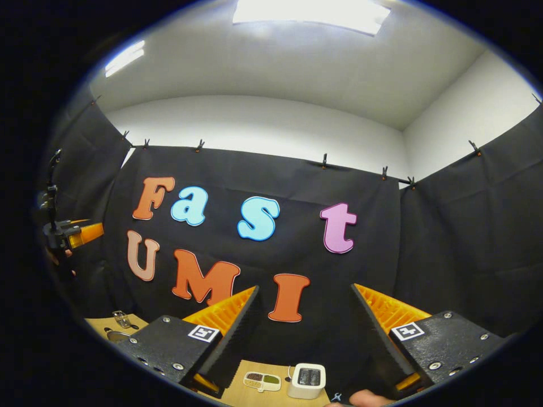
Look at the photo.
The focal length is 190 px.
Q: From the camera, how far is pixel (319, 298)? Reply in plain English.
A: Pixel (319, 298) is at a depth of 56 centimeters.
Q: From the camera, how far is pixel (340, 216)? Reply in plain English.
A: Pixel (340, 216) is at a depth of 66 centimeters.
Q: From the camera, how far is pixel (330, 358)? Reply in plain English.
A: Pixel (330, 358) is at a depth of 43 centimeters.
Q: From the camera, how far is pixel (287, 271)? Reply in plain English.
A: Pixel (287, 271) is at a depth of 63 centimeters.
Q: From the camera, how far is pixel (325, 273)? Reply in plain English.
A: Pixel (325, 273) is at a depth of 60 centimeters.
Q: From the camera, how far is pixel (310, 301)? Reply in plain English.
A: Pixel (310, 301) is at a depth of 57 centimeters.
